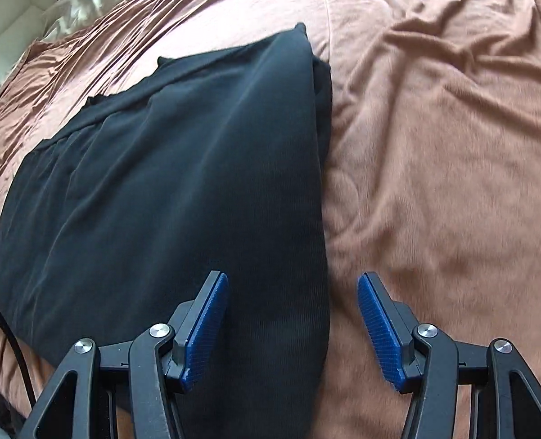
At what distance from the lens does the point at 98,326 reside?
161 millimetres

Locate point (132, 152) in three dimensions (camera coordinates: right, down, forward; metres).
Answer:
(-0.112, -0.053, 0.211)

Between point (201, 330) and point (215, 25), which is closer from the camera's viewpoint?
point (201, 330)

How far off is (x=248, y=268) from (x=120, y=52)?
541 millimetres

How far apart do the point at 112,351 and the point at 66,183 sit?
0.250 metres

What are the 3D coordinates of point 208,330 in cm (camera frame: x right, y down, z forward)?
(-2.2, 3.9, 9.5)

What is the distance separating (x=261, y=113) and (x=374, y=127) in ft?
0.243

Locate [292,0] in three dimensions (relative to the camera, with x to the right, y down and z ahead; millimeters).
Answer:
(23, -289, 302)

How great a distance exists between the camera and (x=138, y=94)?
264 millimetres

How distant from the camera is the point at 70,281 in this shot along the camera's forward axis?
184mm

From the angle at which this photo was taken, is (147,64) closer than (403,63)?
No

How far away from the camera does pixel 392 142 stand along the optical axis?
0.168 metres

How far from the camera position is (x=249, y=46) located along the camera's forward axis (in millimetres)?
225

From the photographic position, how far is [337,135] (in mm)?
182

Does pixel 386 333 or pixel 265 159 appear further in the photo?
pixel 265 159

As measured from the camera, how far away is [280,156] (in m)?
0.160

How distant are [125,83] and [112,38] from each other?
0.276 m

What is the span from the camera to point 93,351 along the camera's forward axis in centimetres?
6.8

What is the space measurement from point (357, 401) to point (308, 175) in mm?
126

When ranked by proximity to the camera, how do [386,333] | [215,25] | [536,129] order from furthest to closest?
1. [215,25]
2. [536,129]
3. [386,333]

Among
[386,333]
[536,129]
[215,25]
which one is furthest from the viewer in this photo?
[215,25]

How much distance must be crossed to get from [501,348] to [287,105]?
0.550 feet

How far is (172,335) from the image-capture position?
80 millimetres
